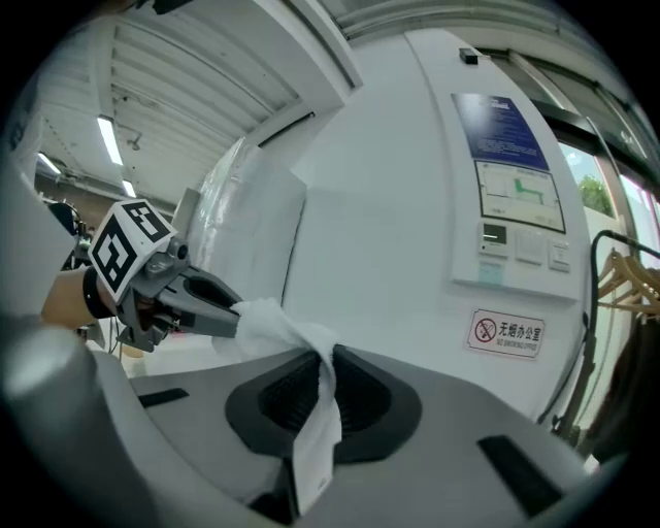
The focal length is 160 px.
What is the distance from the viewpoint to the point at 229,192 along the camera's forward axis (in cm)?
40.8

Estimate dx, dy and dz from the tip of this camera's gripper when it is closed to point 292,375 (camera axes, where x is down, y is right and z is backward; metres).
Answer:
(0.002, -0.012, 0.037)

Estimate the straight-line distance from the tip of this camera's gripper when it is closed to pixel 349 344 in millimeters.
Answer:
439

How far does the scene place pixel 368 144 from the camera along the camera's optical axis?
579mm

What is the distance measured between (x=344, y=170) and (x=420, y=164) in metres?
0.31

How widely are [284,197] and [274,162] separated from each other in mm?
145

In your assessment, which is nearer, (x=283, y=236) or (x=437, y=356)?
(x=437, y=356)

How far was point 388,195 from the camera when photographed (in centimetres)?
50.5

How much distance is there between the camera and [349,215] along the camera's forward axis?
1.882ft

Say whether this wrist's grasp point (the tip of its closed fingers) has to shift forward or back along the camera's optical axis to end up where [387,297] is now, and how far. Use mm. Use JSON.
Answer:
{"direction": "forward", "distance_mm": 353}

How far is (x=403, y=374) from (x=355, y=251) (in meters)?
0.49

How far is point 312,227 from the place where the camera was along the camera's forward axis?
2.147 ft

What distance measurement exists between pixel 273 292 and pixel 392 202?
568mm

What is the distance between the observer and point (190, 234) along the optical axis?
534 millimetres

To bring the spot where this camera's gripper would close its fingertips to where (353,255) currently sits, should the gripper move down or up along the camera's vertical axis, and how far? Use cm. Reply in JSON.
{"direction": "up", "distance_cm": 9.8}

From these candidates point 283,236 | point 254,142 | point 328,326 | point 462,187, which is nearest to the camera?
point 462,187

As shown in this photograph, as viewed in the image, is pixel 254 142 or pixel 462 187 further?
pixel 254 142

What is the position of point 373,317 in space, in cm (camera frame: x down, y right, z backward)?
(15.5, 13.6, -46.8)

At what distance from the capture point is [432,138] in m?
0.43

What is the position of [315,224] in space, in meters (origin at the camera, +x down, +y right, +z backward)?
(-0.188, -0.066, -0.650)

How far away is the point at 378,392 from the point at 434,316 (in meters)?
0.43

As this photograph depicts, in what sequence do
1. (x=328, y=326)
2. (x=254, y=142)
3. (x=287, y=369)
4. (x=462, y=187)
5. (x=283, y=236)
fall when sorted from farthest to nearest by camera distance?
1. (x=254, y=142)
2. (x=283, y=236)
3. (x=328, y=326)
4. (x=462, y=187)
5. (x=287, y=369)

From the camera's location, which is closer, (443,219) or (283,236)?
(443,219)

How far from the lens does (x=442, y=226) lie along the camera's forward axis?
40.1cm

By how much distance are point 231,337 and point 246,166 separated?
541 mm

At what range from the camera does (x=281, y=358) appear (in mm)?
83

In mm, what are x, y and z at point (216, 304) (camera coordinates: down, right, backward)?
(41, -127, -148)
